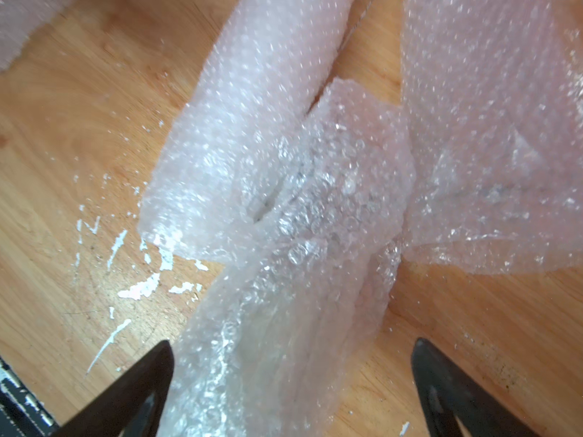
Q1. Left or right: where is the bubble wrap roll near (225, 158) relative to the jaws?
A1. Left.

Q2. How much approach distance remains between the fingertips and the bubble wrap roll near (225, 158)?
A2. Roughly 10 cm.

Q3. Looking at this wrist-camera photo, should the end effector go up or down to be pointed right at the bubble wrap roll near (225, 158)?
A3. Up.

